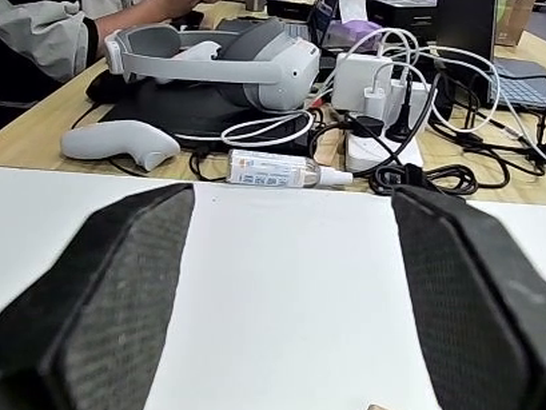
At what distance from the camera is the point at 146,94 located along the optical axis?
0.60 m

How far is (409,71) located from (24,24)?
661 mm

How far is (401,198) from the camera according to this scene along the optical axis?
0.09 meters

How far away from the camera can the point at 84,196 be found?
1.374 feet

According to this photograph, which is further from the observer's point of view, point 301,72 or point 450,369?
point 301,72

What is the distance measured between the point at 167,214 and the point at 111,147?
16.10 inches

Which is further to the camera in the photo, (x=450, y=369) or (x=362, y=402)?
(x=362, y=402)

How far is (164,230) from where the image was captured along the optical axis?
3.33 inches

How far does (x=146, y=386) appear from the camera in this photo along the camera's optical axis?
7.6 centimetres

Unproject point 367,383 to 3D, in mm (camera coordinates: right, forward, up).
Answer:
(63, 272, -118)

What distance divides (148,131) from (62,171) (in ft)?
0.34

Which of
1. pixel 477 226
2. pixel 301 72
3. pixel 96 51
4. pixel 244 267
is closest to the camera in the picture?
pixel 477 226

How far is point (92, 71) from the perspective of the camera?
2.412 ft

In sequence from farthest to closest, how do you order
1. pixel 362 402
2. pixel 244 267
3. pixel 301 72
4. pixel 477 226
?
pixel 301 72 → pixel 244 267 → pixel 362 402 → pixel 477 226

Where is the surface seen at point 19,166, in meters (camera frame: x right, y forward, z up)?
(-0.284, 0.470, 0.044)

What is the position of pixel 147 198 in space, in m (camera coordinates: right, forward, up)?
(-0.026, 0.085, 0.002)

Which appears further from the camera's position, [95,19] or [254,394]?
[95,19]

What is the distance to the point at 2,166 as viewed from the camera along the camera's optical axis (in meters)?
0.47

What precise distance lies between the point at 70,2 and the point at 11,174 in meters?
0.50

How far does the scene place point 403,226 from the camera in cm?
9.1

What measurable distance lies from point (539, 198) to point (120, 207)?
1.752 feet

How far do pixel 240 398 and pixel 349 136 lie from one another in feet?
1.17

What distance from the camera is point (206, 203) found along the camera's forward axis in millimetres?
420
